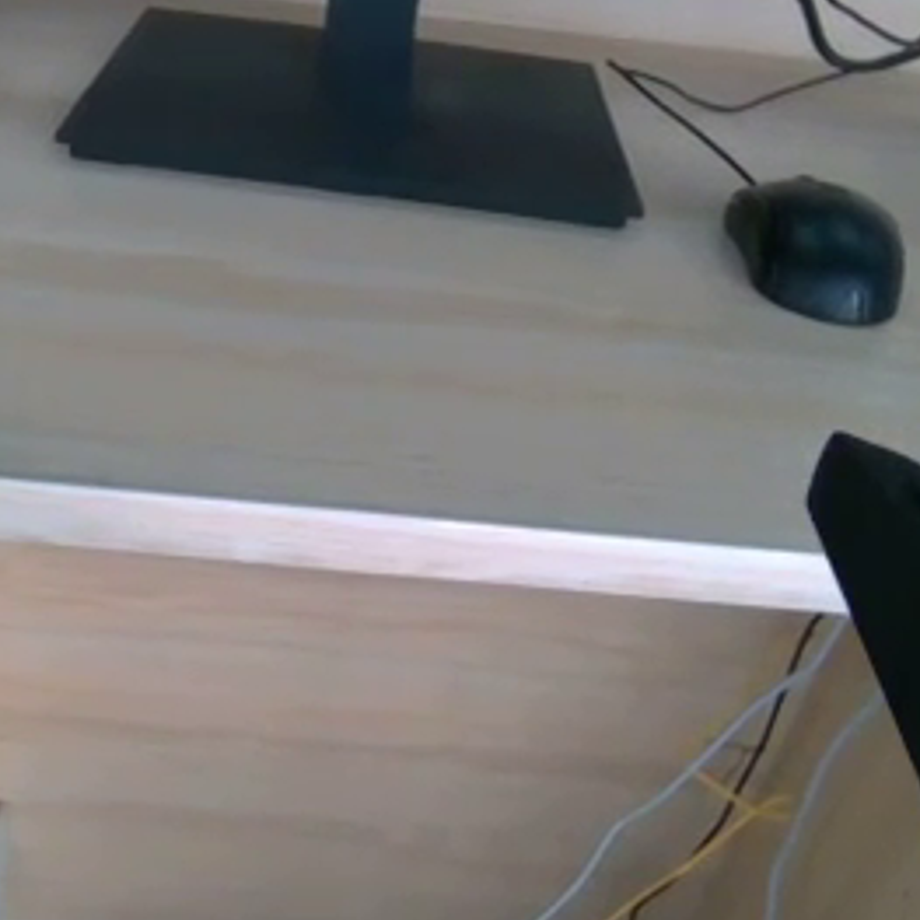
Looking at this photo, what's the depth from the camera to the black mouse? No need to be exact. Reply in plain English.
It's roughly 381 mm from the lens.
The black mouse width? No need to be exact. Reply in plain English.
Best guess: 62 mm.
